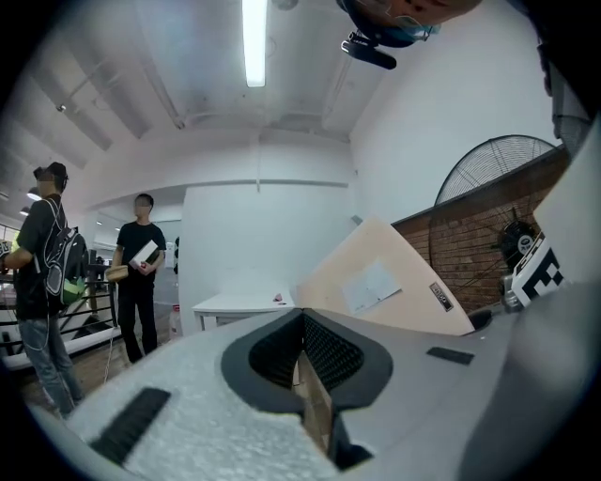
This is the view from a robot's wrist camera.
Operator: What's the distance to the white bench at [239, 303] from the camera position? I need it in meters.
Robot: Approx. 1.14 m.
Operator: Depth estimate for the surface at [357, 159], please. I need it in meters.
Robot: Approx. 1.98 m.
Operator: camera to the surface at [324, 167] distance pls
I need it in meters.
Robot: Approx. 1.95 m.
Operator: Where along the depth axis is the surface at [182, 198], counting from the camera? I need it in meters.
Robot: Approx. 2.01 m.
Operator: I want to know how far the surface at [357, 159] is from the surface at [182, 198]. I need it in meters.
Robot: Approx. 3.01 m.
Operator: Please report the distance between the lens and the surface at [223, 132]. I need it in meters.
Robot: Approx. 1.83 m.
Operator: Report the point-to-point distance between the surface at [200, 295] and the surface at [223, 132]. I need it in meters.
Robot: Approx. 2.46 m.
